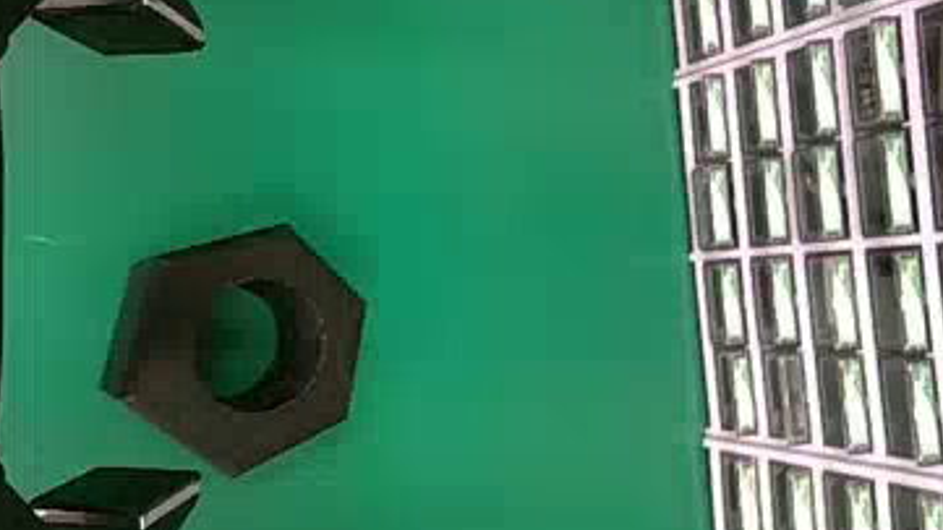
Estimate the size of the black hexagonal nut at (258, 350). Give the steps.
Actual size ~ 9.6 cm
Edges: (137, 267), (346, 411)
Size in pixels = sqrt((346 - 137)**2 + (411 - 267)**2) = 254 px
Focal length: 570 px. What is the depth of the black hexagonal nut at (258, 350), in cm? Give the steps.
Depth = focal length * actual size / size in pixels = 570 * 9.6 / 254 = 21.5 cm
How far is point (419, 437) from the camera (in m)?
0.31
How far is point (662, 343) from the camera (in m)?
0.48
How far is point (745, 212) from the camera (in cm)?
47.3
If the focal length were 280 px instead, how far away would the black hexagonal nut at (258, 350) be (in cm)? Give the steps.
Depth = focal length * actual size / size in pixels = 280 * 9.6 / 254 = 10.6 cm
